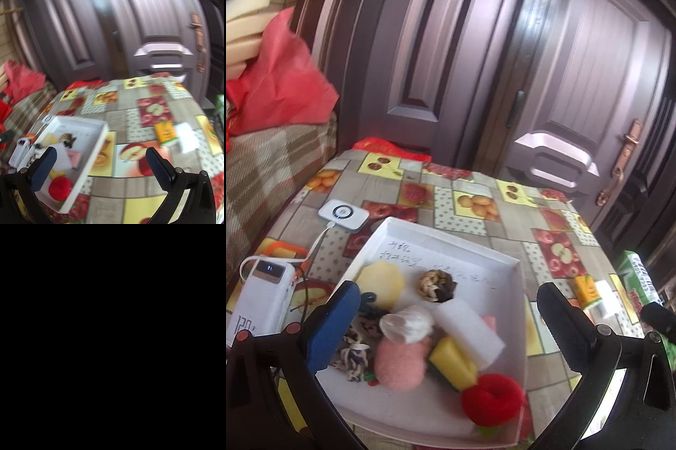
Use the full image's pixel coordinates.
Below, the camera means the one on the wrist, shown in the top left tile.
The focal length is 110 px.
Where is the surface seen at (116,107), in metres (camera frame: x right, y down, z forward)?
(0.022, -0.018, 0.450)

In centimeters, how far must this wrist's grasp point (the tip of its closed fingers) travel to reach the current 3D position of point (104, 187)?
16.8

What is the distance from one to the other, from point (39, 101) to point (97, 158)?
61.8 cm

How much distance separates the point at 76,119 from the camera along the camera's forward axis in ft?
1.296

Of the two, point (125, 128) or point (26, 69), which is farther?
point (26, 69)

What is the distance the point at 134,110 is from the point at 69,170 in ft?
1.030

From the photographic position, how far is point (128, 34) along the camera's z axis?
24.92 inches

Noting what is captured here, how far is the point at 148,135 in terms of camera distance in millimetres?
310

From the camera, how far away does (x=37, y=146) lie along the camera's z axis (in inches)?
11.64

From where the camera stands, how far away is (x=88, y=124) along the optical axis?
0.379 m

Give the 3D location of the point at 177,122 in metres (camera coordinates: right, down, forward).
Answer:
(0.221, 0.031, 0.308)

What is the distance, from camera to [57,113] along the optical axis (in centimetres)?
53.0

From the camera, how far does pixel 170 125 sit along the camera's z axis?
27.8cm

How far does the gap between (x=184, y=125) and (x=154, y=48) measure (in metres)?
0.669

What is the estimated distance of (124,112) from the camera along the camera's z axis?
0.420 metres

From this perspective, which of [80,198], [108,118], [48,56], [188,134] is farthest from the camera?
[48,56]

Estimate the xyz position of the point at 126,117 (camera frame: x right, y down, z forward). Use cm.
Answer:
(5.4, 2.1, 39.3)

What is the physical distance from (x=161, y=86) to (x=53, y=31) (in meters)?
0.969

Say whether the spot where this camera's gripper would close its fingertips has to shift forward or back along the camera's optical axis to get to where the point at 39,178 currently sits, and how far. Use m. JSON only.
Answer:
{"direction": "back", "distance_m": 0.067}

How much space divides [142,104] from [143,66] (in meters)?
0.507

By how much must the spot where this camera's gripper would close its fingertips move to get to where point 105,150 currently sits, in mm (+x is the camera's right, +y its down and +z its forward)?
(-5, 72, 177)

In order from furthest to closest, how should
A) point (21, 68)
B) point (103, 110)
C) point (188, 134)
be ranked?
point (21, 68) → point (103, 110) → point (188, 134)

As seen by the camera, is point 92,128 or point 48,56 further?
point 48,56

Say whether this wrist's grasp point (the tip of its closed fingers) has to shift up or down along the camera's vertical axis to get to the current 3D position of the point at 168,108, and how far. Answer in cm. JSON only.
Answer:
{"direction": "up", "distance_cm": 5.9}

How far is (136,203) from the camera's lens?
167mm

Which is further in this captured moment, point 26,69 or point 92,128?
point 26,69

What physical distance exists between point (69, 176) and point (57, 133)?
0.688 feet
